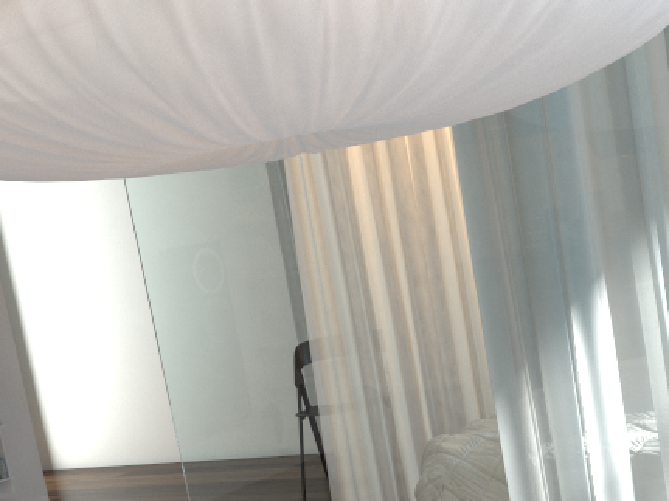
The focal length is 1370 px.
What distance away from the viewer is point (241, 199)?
157 inches

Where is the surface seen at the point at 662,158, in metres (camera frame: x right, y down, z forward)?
(0.77, -0.22, 3.25)

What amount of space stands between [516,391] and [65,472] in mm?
6176

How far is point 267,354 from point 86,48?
230 cm

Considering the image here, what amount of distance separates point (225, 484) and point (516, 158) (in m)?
1.40

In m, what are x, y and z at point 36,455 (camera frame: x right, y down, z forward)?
(-1.43, 0.99, 6.66)

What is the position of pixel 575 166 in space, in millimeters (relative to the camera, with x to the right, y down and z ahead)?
(588, -204, 3381)

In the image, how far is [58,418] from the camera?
367 inches

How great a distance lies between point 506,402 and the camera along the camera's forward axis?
3561mm

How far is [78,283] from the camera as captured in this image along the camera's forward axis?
9.04 meters

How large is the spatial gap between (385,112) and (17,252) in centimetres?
754

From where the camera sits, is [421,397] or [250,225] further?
[250,225]

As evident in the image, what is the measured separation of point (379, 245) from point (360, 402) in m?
0.45

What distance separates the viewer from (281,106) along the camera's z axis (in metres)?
1.93

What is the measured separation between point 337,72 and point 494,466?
6.45 feet

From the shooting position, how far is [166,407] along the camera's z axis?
874cm

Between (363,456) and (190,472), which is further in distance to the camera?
(190,472)

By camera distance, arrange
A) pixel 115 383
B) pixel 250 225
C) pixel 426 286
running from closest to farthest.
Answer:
pixel 426 286
pixel 250 225
pixel 115 383

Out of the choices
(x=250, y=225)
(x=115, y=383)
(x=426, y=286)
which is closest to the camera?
(x=426, y=286)

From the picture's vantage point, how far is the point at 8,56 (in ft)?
5.88

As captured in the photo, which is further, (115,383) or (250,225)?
(115,383)

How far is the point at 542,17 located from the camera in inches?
74.9

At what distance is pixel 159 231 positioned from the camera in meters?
4.17
